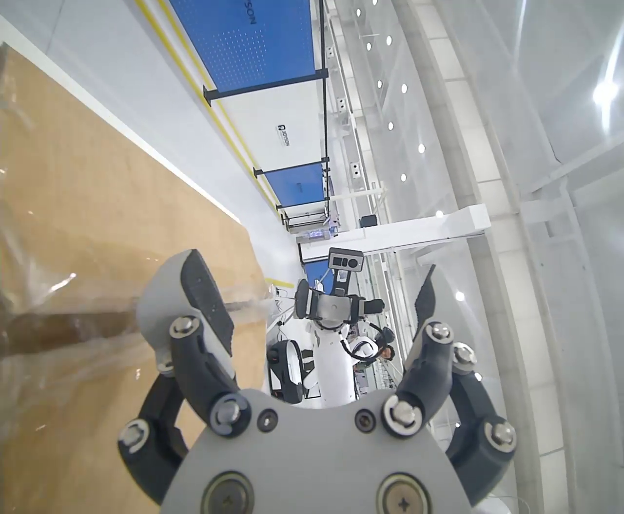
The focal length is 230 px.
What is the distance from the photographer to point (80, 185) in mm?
108

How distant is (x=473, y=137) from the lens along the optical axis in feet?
13.957

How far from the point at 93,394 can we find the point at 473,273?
5.779 m

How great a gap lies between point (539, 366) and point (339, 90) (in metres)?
8.160

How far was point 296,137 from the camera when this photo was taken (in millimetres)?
2723

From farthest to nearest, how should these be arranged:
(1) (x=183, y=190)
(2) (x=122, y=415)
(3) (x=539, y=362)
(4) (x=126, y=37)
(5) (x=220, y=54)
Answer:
(3) (x=539, y=362)
(5) (x=220, y=54)
(4) (x=126, y=37)
(1) (x=183, y=190)
(2) (x=122, y=415)

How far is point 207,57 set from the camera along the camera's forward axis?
68.77 inches

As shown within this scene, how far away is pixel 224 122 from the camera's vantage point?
7.740 ft

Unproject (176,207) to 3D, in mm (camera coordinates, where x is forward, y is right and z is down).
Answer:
(188, -116, -42)

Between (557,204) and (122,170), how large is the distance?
548.1 centimetres

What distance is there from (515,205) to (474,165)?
1.066m

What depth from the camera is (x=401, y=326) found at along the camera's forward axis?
20.449 feet

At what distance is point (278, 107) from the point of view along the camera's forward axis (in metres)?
2.298

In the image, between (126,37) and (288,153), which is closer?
(126,37)

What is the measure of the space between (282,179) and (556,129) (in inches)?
168.93

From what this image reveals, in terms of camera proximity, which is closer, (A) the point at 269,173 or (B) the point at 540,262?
(A) the point at 269,173

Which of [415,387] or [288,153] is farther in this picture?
[288,153]

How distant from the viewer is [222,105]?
222.3 centimetres

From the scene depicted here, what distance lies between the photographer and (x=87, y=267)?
10.6cm

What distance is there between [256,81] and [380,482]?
2.595 meters

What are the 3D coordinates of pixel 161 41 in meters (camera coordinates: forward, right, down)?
(1.417, -1.033, -1.431)

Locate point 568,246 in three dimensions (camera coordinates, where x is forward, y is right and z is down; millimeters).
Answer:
(3580, 4174, -196)

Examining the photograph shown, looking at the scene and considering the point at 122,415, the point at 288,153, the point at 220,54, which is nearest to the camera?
the point at 122,415
